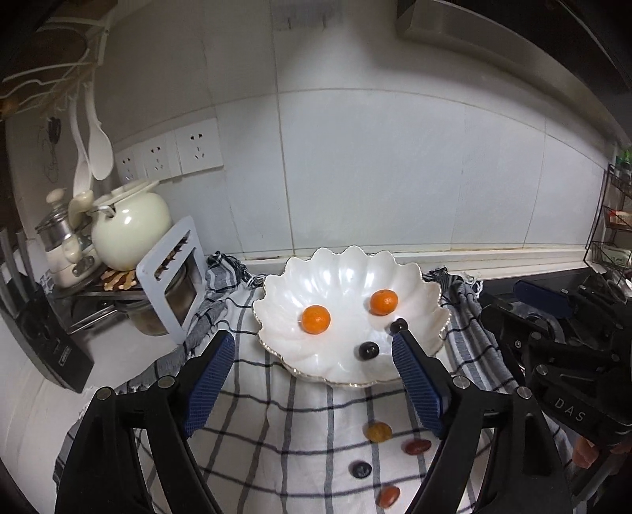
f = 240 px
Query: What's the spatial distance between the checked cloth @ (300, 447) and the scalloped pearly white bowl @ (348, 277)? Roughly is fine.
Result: 30 cm
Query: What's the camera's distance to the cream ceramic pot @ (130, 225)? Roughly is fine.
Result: 29 cm
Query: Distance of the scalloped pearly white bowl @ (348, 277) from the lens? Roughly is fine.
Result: 45 cm
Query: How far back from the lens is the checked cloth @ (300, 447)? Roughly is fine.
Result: 23 cm
